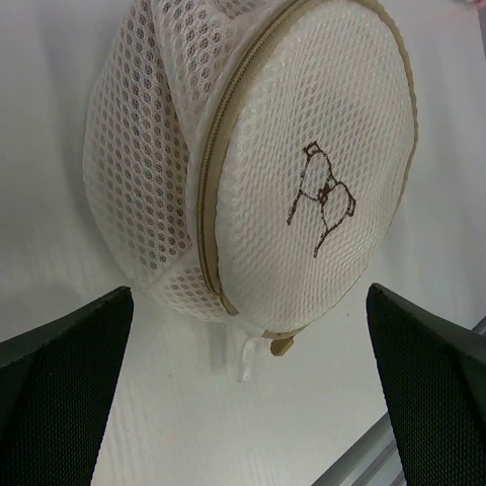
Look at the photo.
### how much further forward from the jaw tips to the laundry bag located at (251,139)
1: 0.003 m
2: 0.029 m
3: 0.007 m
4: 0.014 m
2

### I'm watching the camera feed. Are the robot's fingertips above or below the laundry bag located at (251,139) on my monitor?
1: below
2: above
1

